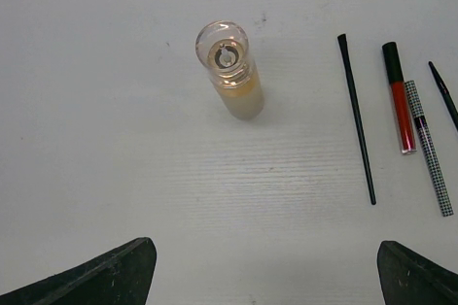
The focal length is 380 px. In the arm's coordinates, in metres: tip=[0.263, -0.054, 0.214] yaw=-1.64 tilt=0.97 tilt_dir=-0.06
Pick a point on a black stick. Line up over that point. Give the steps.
Black stick: pixel (340, 37)
Where the gripper would land: (277, 241)
Offset right in the image ≈ 0.058 m
Offset up in the image ≈ 0.191 m
Image right, in the arm's axes = (cos(yaw), sin(yaw)) = (cos(-1.64), sin(-1.64)) = (-0.069, -0.998)
Image up, in the arm's axes = (-sin(yaw), cos(yaw)) = (0.998, -0.069)
Move = offset right × image right + offset up × image up = 0.058 × (-0.069, -0.998) + 0.191 × (0.998, -0.069) = (0.187, -0.071) m
Target = tip + move = (0.263, -0.054) + (0.187, -0.071) = (0.450, -0.125) m
Distance to move = √(0.187² + (-0.071)²) = 0.200 m
Lined up before the move (within 0.02 m)? 0.200 ≥ 0.02, so no
